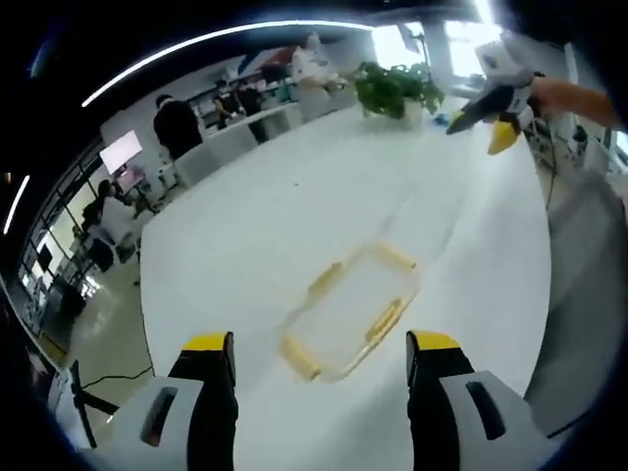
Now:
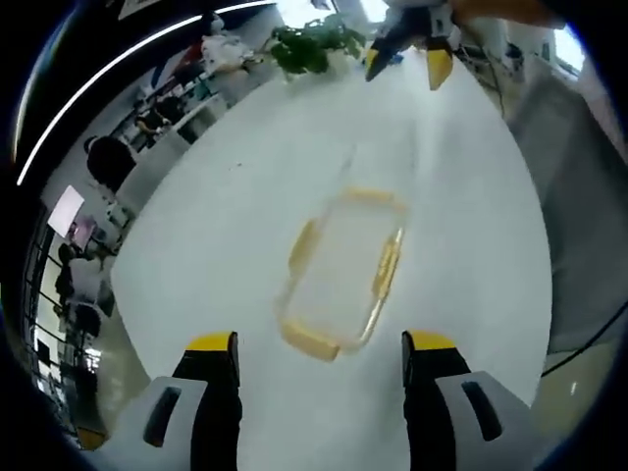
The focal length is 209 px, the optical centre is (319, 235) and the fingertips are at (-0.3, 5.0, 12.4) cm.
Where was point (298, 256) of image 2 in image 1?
[318, 287]
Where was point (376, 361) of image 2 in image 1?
[351, 392]
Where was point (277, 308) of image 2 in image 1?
[285, 320]
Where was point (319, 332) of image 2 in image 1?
[309, 353]
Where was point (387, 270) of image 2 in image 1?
[384, 325]
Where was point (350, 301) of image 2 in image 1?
[346, 339]
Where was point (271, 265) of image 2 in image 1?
[292, 285]
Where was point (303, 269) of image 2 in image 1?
[317, 299]
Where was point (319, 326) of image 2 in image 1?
[313, 350]
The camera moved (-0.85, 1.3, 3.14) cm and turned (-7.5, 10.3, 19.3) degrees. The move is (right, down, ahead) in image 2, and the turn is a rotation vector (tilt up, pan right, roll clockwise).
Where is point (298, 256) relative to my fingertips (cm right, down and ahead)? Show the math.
In image 1: (318, 287)
Lens distortion: small
Corrected for the turn = (318, 287) rotated by (7.5, -10.3, -19.3) degrees = (294, 263)
Shift in y = 263 - 256 = 7 px, too small to triangulate
Estimated depth ≈ 24.4 cm
Right of the camera = (x - centre x) · depth / focal length = (298 - 319) · 24.4 / 209 = -2.5 cm
Down from the camera = (y - centre y) · depth / focal length = (256 - 235) · 24.4 / 209 = 2.5 cm
From the fingertips = (right, down, depth) - fingertips = (-2.5, 2.5, 24.4) - (-0.3, 5.0, 12.4) = (-2.2, -2.5, 12.0) cm
Between the fingers? no
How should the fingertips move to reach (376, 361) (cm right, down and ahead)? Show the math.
In image 1: (351, 392)
Lens distortion: too large to triangulate
Estimated depth ≈ 16.7 cm
Right of the camera ≈ 5.4 cm
Down from the camera ≈ 12.0 cm
From the fingertips = (right, down, depth) - fingertips = (5.4, 12.0, 16.7) - (-0.3, 5.0, 12.4) = (5.7, 7.0, 4.3) cm
Between the fingers? no
